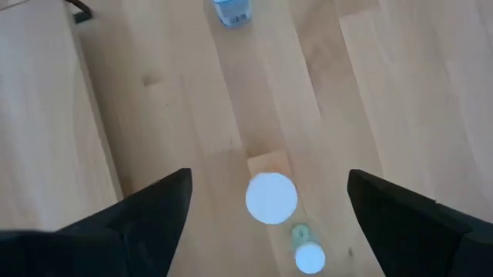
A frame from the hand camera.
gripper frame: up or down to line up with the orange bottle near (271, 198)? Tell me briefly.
You'd move down.
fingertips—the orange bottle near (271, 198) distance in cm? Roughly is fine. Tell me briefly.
It measures 11 cm.
